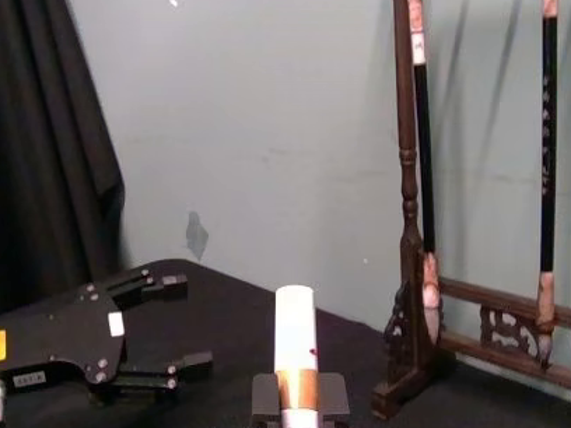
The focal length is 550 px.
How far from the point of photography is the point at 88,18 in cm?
88.4

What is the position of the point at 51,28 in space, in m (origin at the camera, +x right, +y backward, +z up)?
(-0.383, -0.888, 0.304)

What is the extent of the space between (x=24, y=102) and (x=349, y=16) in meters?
0.59

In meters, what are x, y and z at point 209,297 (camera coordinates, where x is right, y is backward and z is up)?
(-0.098, -0.705, -0.107)

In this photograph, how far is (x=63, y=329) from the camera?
34.4 cm

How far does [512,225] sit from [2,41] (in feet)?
2.60

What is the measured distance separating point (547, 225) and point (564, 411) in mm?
171

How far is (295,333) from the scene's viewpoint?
164 millimetres

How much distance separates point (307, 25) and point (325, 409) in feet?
1.51

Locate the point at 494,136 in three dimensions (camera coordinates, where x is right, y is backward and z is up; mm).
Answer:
(159, -422, 59)

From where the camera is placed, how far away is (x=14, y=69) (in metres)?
0.85

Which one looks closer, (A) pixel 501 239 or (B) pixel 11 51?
(A) pixel 501 239

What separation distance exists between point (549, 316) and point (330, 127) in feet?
0.93

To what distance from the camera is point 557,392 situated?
430 millimetres

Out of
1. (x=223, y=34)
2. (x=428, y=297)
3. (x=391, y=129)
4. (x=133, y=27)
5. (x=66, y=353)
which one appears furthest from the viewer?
(x=133, y=27)

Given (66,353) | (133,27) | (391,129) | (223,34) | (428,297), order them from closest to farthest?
(66,353) → (428,297) → (391,129) → (223,34) → (133,27)

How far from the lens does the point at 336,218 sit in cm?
58.4

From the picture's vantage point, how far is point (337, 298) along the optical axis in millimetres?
610

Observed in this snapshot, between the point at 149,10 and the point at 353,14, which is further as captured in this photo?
the point at 149,10

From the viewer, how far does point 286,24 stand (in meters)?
0.56

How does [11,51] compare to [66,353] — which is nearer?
[66,353]

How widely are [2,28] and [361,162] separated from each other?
2.104 ft

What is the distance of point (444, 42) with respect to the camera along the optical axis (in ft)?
1.42
